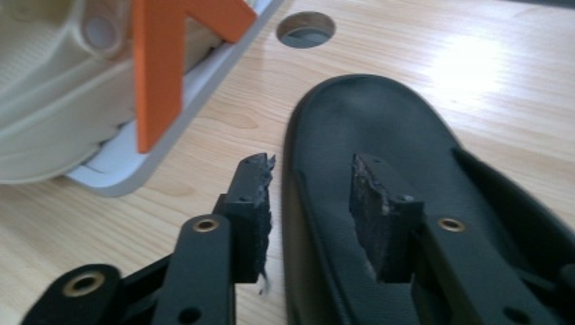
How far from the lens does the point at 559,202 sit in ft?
0.48

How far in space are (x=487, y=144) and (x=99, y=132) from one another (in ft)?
0.75

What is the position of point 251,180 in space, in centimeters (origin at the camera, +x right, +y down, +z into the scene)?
(-1.0, 0.5, 8.5)

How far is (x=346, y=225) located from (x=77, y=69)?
16.1cm

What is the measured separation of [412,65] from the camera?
209mm

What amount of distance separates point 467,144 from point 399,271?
0.13m

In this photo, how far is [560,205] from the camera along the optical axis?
0.479 feet

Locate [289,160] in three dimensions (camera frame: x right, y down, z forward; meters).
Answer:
(0.002, -0.001, 0.169)

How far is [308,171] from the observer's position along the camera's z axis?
0.16 meters

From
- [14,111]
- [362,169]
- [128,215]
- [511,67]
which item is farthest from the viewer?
[511,67]

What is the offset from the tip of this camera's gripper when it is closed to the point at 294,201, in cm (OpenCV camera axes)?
(-0.5, 1.2, 3.0)

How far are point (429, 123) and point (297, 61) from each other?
106mm

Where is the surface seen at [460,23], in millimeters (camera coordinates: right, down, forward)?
(134, -107, 226)

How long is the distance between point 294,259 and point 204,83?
14.1 cm

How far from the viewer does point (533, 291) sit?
5.8 centimetres

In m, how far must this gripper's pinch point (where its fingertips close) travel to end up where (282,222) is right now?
0.05

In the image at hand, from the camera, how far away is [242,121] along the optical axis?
199mm

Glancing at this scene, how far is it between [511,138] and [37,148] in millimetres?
262

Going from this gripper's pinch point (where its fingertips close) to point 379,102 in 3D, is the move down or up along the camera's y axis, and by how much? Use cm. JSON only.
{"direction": "up", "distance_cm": 4.4}

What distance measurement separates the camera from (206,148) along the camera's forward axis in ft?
0.62

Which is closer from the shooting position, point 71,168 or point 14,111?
point 14,111

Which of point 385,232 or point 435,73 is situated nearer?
point 385,232

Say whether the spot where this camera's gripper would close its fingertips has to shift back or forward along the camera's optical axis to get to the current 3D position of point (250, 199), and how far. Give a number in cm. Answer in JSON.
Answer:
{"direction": "back", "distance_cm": 3.7}

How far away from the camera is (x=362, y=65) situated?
0.21m

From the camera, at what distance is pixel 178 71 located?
178 mm

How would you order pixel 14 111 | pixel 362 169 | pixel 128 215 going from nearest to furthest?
1. pixel 362 169
2. pixel 14 111
3. pixel 128 215

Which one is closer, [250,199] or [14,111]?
[250,199]
